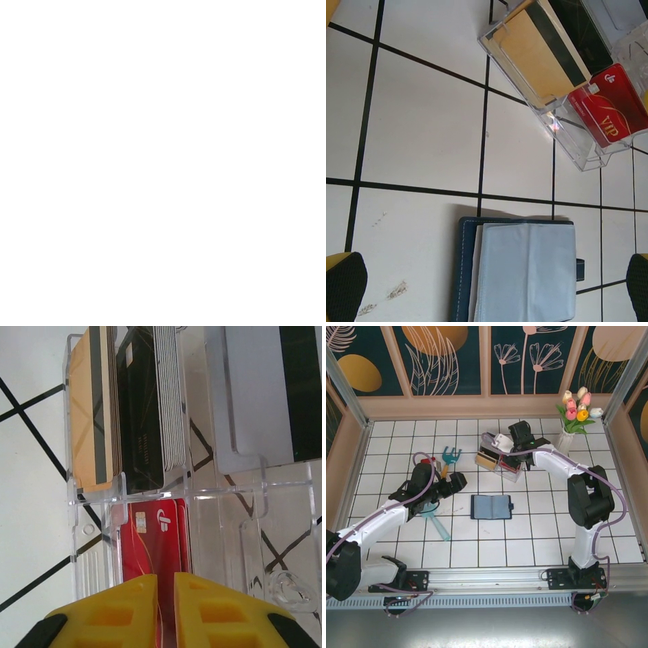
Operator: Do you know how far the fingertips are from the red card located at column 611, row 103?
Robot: The gap from the gripper tips to the red card located at column 611, row 103 is around 248mm.
